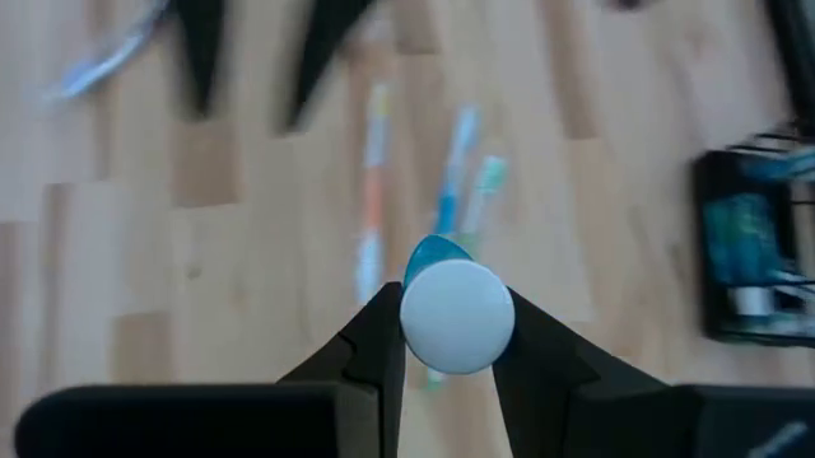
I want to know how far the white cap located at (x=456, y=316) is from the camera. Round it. 8 cm
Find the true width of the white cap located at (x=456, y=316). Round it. 2 cm
